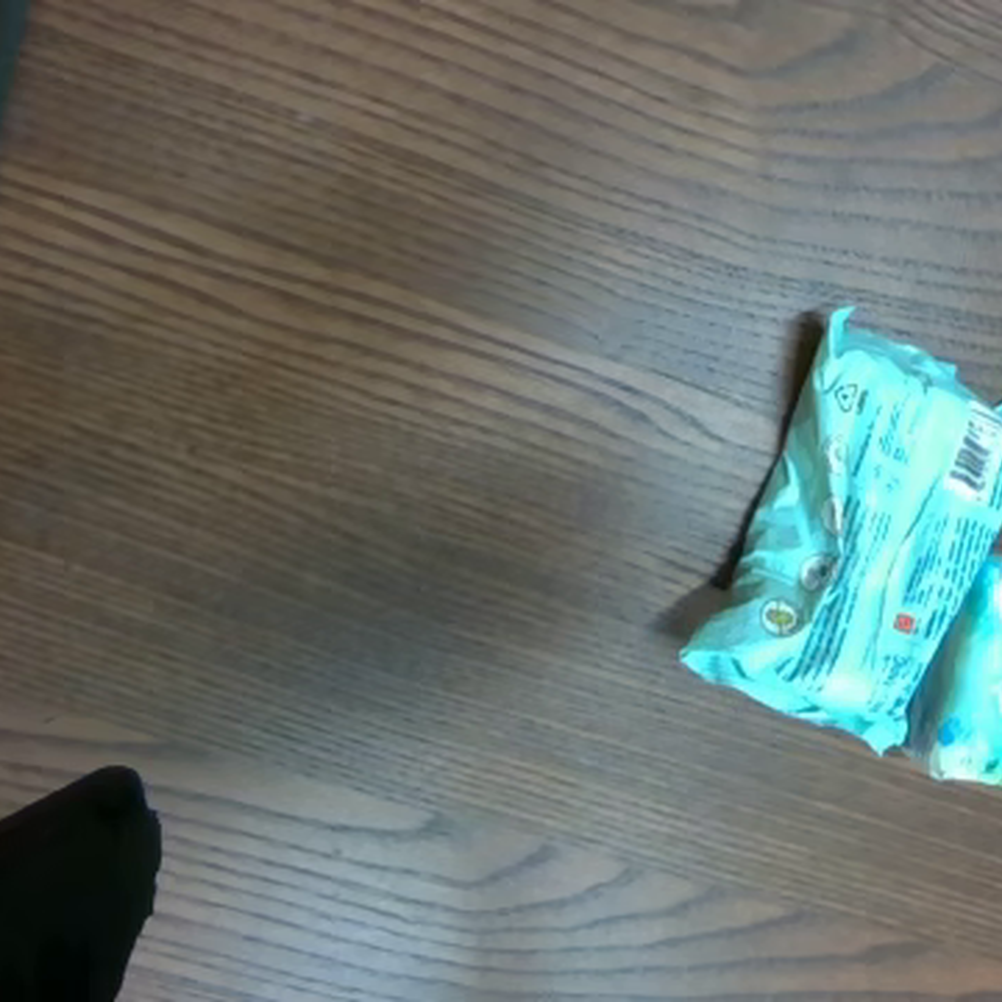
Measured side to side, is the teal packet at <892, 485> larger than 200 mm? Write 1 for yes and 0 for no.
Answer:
0
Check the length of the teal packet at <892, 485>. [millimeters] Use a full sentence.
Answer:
The span of the teal packet at <892, 485> along its longest direction is 120 mm.
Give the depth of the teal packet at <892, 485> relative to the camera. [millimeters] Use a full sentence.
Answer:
The z-distance from the camera to the teal packet at <892, 485> is 274 mm.
